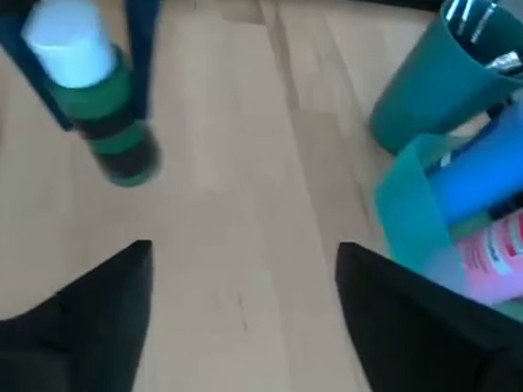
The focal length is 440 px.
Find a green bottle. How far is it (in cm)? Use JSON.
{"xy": [84, 64], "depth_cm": 15.9}
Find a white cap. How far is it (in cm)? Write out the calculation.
Position in the image: (67, 38)
Edge pixels: (50, 0), (87, 86)
Size in pixels = √((87 - 50)² + (86 - 0)²) = 94 px
Physical size ≈ 3.3 cm
Depth = focal length × physical size / size in pixels = 440 × 3.3 / 94 = 15.4 cm
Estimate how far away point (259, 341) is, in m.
0.296
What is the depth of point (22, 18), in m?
0.169
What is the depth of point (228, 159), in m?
0.359
